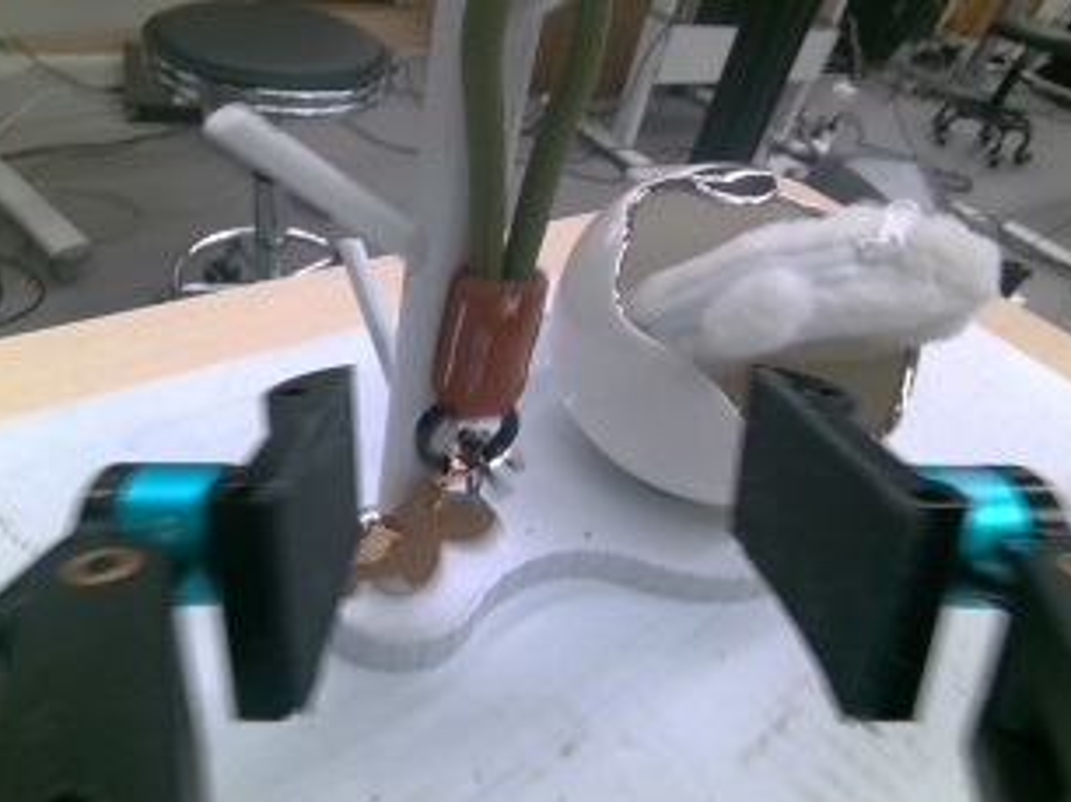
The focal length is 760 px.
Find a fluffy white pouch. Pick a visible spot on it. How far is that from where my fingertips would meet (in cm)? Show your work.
Where the fingertips would meet: pixel (548, 470), depth ≈ 11.4 cm
Fluffy white pouch: pixel (862, 281), depth ≈ 21.5 cm
Forward = object depth - fingertip depth = 21.5 - 11.4 = 10.1 cm
Right of the fingertips ≈ 9.8 cm
Down from the fingertips ≈ -4.7 cm
Total distance = √(forward² + right² + down²) = √(10.1² + 9.8² + (-4.7)²) = 14.8 cm
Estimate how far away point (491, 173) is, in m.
0.149
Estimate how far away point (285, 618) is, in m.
0.079
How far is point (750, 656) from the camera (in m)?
0.269
